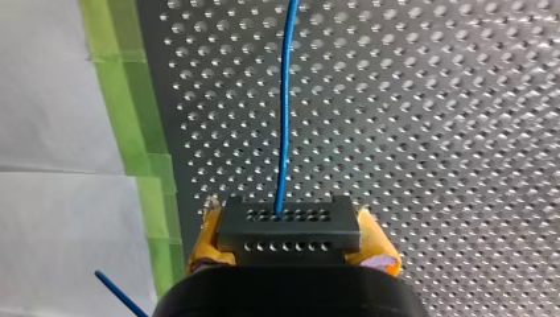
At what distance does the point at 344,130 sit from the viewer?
37.8 cm

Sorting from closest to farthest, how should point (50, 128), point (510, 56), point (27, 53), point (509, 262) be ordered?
point (510, 56) < point (27, 53) < point (50, 128) < point (509, 262)

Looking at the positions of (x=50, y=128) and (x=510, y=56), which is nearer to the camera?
(x=510, y=56)

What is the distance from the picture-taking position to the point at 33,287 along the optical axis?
1.760 feet

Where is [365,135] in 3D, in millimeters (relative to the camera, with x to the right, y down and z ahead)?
(79, -33, 378)

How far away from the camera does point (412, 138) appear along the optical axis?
379 mm

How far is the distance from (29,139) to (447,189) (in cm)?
43.0

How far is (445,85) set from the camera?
0.350 metres

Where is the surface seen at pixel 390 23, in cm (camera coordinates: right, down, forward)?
(9.0, -12.1, 33.0)

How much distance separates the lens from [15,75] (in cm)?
38.2

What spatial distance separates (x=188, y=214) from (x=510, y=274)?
363 mm

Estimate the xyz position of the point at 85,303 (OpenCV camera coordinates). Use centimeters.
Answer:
(-26.2, 17.8, 53.2)

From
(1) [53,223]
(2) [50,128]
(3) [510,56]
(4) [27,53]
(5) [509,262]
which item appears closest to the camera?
(3) [510,56]

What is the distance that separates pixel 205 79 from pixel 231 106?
0.034 metres

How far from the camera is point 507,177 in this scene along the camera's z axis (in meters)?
0.389

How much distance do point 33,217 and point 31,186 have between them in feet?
0.149

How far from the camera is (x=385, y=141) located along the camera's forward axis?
0.380 m

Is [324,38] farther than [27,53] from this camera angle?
No

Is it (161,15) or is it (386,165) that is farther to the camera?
(386,165)

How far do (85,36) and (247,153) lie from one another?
180mm

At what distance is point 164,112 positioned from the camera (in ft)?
1.263

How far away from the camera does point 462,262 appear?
1.443ft
